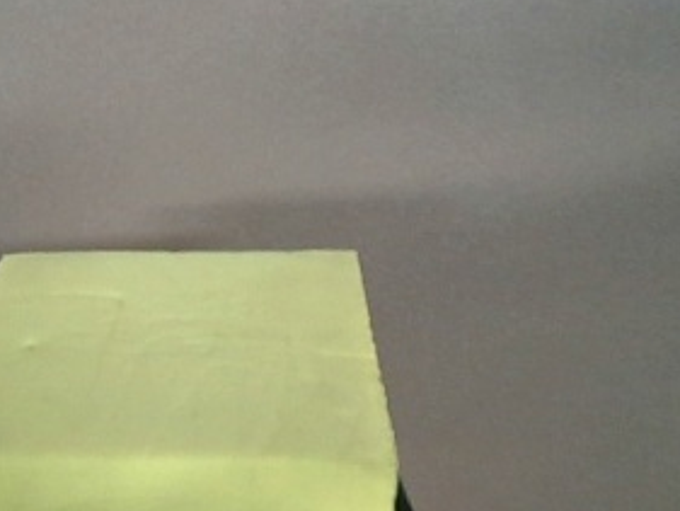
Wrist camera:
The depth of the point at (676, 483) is 28.3 centimeters.
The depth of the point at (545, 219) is 25.1 centimeters.
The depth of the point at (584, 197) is 25.2 centimeters.
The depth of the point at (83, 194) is 22.0 centimeters.
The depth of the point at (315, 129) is 22.9 centimeters.
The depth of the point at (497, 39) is 23.5 centimeters.
